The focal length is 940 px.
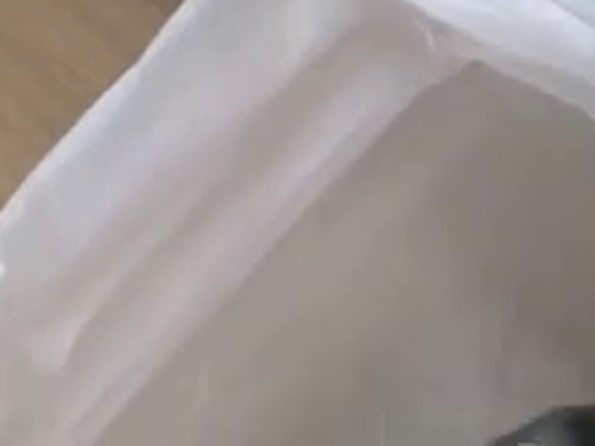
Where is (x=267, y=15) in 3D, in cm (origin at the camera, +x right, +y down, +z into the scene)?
(-0.7, -4.2, 19.6)

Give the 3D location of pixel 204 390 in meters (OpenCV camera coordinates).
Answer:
(-0.027, 0.048, 0.264)

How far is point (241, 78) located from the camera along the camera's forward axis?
0.193 m

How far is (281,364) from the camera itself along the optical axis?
0.265 meters

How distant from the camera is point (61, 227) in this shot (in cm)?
18.3

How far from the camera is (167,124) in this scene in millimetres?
188

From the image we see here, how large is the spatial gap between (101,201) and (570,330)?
5.14 inches

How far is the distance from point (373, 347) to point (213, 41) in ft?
0.348

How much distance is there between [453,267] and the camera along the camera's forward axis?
0.862ft

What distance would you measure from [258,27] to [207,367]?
10.9cm

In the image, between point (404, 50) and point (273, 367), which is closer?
point (404, 50)

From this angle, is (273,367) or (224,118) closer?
(224,118)

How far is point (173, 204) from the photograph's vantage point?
0.192 meters

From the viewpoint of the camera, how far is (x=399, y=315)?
0.262 metres

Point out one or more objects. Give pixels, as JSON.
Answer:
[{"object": "bag", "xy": [230, 304]}]

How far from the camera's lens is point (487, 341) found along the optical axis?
25.3cm

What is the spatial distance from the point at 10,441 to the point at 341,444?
99mm
